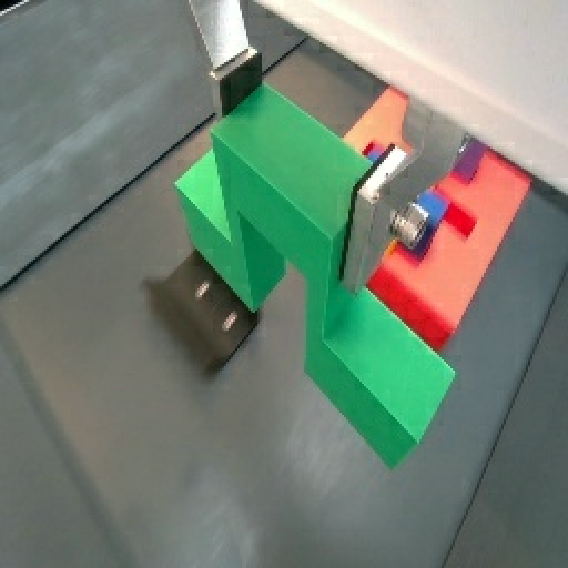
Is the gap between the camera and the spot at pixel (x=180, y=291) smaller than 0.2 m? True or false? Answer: false
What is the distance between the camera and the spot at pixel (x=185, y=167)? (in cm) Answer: 54.9 cm
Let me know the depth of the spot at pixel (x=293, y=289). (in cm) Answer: 46.2 cm
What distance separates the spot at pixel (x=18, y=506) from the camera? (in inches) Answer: 12.3 in
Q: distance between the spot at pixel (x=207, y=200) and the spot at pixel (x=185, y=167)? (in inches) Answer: 14.9 in
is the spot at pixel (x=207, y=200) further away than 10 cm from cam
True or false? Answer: true
